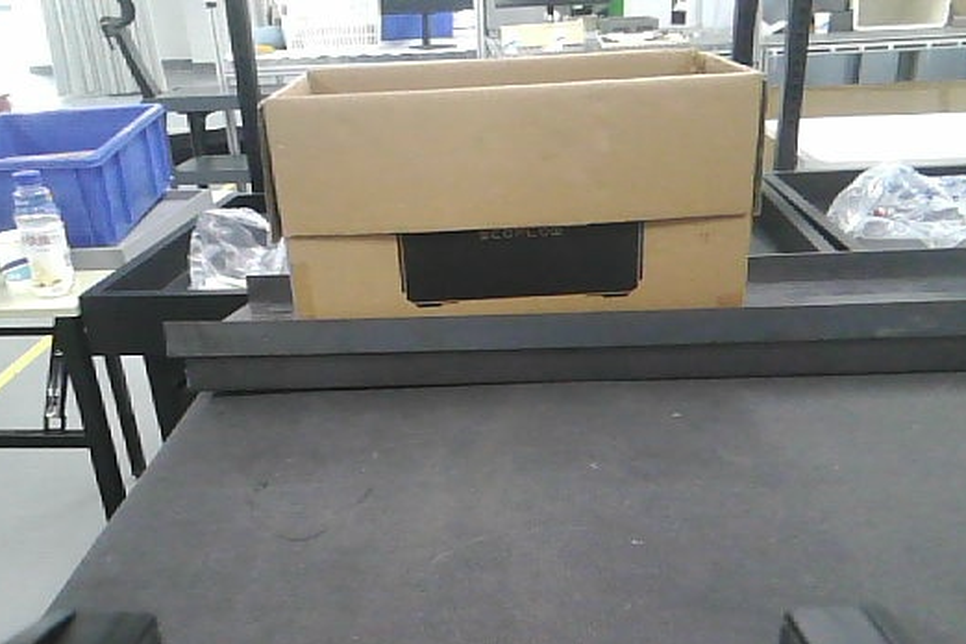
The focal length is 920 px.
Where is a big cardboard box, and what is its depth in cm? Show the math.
Position in the image: (550, 184)
Edge pixels: (271, 192), (755, 176)
Apparent size = sqrt((755 - 271)^2 + (192 - 176)^2) = 484 px
Physical size ≈ 45.1 cm
Depth = focal length * physical size / apparent size = 920 * 45.1 / 484 = 85.7 cm
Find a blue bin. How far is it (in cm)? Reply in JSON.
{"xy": [102, 158], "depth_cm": 145.4}
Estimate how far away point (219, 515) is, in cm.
74.3
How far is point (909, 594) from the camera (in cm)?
61.1
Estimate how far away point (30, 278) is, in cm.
136.9
